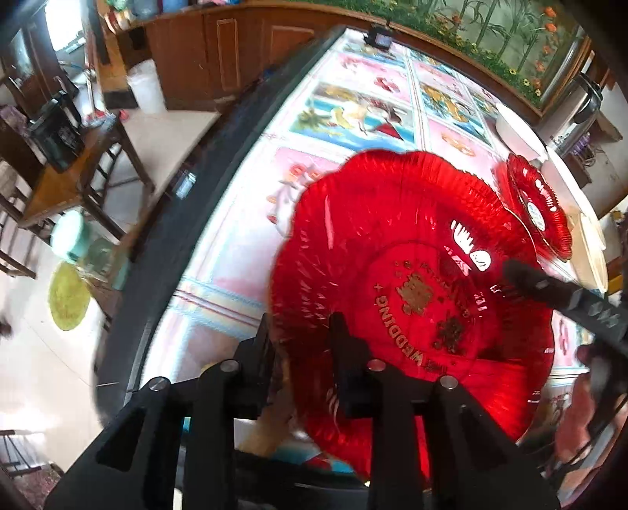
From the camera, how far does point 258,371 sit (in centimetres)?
7.6

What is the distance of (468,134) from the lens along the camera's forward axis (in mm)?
248

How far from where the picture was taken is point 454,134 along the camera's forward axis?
23.8 centimetres

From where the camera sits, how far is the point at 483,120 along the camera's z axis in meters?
0.289

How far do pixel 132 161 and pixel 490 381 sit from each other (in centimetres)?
120.0

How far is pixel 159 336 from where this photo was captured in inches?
4.65

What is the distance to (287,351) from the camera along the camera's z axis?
95 millimetres

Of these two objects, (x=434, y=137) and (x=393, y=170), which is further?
(x=434, y=137)

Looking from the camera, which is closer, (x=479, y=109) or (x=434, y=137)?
(x=434, y=137)

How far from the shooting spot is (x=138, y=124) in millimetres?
1213

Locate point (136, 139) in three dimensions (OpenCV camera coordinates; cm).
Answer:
(-106.7, -75.5, 115.3)

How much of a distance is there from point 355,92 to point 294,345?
28.8 cm

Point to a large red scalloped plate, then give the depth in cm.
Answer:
(412,283), 14.7 cm

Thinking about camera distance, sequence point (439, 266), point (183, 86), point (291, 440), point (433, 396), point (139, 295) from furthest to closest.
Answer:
1. point (183, 86)
2. point (439, 266)
3. point (139, 295)
4. point (291, 440)
5. point (433, 396)

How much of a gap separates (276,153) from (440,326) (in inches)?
7.03

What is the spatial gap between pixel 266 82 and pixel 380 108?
13.9 cm

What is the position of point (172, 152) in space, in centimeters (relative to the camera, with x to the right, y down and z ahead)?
(-71.5, -58.4, 111.7)

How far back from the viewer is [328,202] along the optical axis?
128 mm
